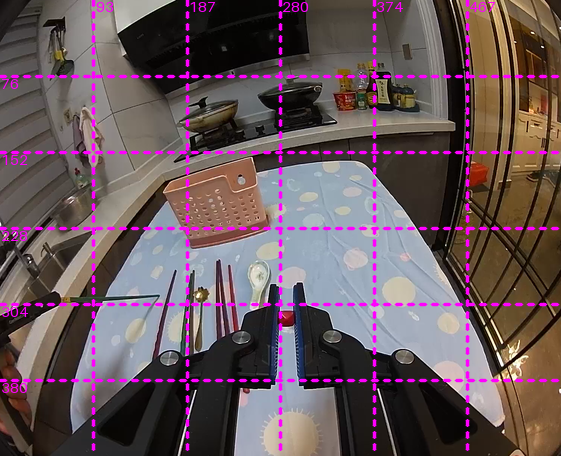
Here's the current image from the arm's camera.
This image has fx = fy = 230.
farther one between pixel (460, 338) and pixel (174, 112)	pixel (174, 112)
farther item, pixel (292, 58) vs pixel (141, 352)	pixel (292, 58)
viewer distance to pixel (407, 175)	36.2 inches
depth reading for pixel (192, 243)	19.3 inches
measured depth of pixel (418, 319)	10.0 inches
